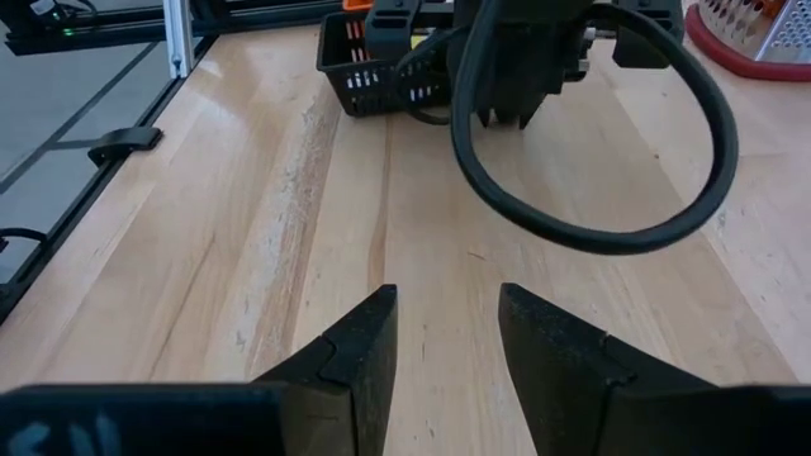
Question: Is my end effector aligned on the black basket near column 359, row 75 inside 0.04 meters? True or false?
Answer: false

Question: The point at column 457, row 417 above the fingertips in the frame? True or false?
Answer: false

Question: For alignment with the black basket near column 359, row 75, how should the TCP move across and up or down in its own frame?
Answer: 0.048 meters left, 0.056 meters up

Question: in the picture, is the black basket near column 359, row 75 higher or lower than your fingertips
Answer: higher

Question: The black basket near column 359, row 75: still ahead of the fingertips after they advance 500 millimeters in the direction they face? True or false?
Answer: false

